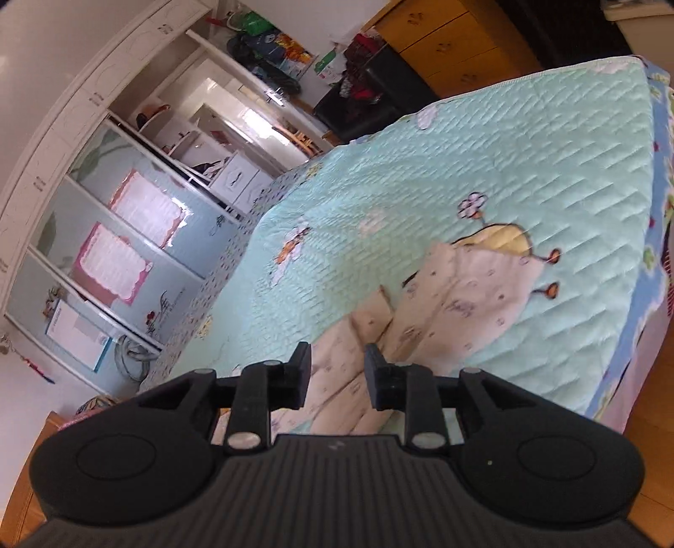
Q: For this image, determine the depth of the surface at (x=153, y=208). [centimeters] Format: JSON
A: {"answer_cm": 211.0}
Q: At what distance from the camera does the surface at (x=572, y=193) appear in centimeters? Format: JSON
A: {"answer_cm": 16.0}
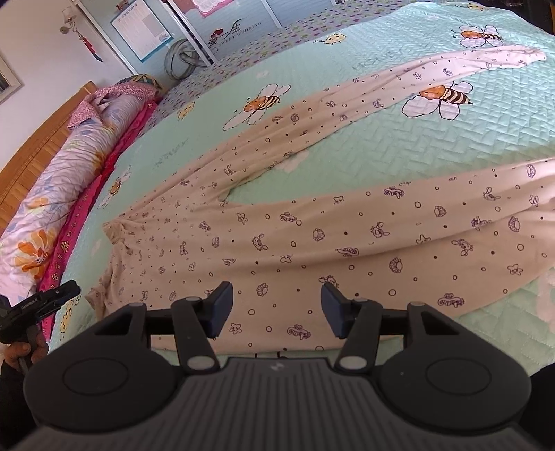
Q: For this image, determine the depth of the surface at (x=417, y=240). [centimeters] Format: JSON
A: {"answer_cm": 18.9}
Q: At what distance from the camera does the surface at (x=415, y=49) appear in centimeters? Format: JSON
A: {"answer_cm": 39.0}
